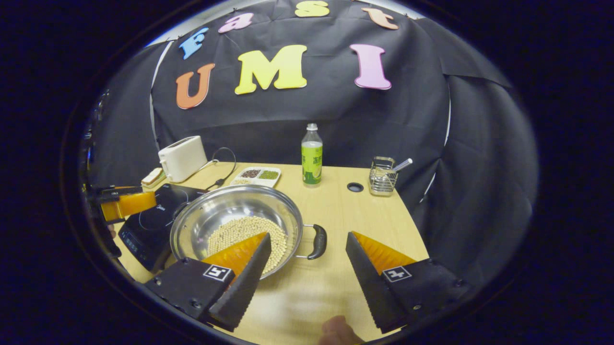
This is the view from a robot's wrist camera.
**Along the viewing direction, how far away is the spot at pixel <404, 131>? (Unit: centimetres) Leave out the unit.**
60.9

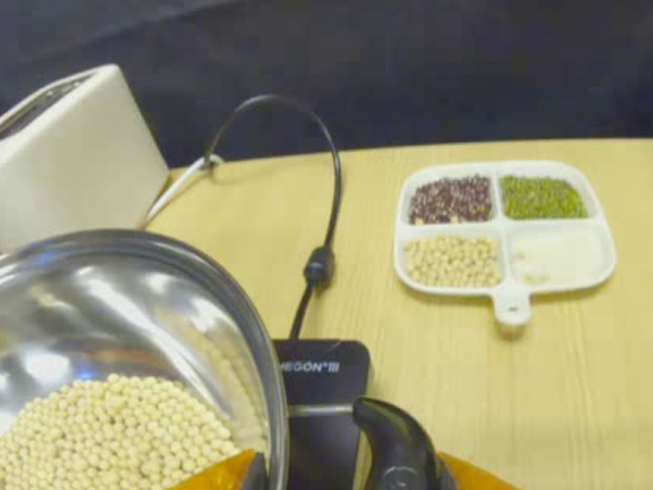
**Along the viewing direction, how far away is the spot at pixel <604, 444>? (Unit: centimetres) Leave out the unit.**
21.9

